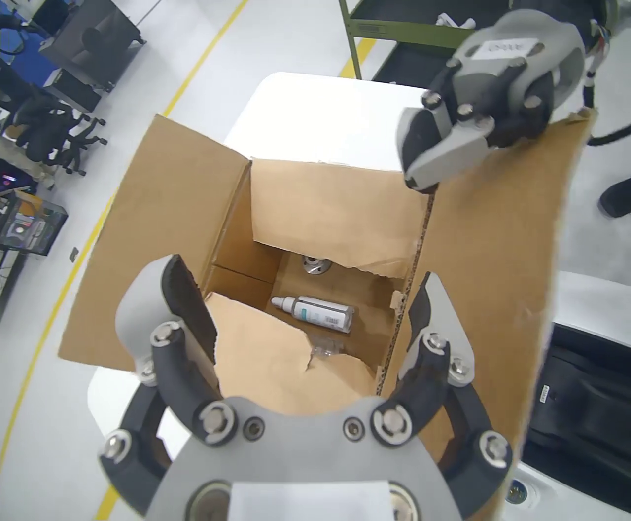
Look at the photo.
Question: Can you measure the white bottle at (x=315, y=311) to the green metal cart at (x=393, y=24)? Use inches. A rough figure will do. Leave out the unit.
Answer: 36

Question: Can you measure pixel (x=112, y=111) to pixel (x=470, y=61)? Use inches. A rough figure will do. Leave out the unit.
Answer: 135

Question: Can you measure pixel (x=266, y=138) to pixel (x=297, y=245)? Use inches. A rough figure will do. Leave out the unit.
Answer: 14

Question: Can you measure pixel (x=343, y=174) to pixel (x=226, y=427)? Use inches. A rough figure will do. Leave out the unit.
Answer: 11

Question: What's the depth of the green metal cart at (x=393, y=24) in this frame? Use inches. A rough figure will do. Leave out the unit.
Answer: 27

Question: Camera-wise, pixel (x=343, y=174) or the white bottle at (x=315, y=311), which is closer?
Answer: pixel (x=343, y=174)

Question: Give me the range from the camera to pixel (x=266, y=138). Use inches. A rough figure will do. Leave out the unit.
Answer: 21

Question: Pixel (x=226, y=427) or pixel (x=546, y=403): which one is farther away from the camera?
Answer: pixel (x=546, y=403)

